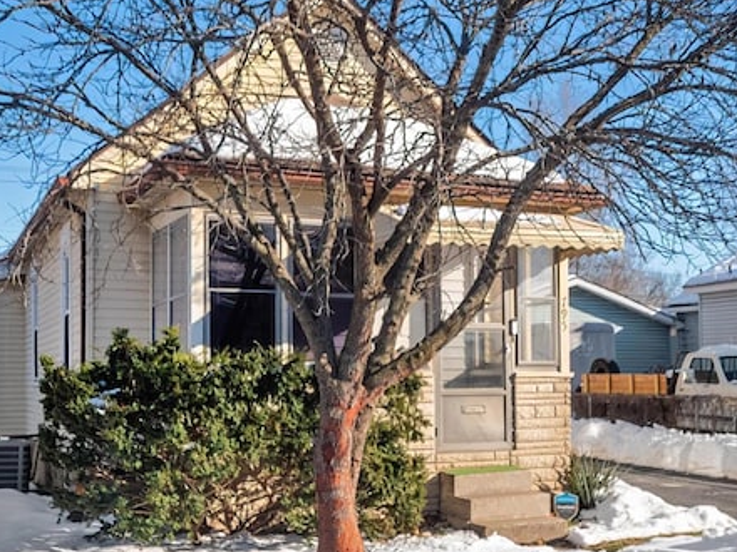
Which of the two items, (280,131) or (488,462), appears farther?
(488,462)

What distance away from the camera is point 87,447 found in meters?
8.09

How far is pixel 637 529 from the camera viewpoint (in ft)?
34.0

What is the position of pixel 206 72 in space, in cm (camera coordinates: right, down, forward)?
(-129, -162, 758)

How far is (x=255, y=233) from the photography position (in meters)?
7.28

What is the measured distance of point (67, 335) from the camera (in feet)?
42.8

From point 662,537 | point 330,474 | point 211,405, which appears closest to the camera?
point 330,474

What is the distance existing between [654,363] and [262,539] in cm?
2682

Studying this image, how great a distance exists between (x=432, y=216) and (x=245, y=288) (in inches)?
146

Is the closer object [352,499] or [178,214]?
[352,499]

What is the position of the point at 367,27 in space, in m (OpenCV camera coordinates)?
(-0.01, -1.97, 7.52)

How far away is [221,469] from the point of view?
8.31 metres

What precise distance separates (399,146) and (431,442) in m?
3.27

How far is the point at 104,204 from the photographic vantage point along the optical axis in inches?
437

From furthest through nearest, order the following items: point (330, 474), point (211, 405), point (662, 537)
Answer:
point (662, 537) → point (211, 405) → point (330, 474)

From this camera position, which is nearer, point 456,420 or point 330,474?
point 330,474

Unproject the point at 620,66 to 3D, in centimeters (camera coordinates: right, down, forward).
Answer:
(191, -160, 715)

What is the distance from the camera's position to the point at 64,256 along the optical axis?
1379 centimetres

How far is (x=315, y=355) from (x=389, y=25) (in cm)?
260

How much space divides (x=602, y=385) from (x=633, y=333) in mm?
10621

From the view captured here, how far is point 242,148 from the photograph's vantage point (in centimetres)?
944

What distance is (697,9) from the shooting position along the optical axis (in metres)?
7.15

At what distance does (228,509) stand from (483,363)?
3622 mm
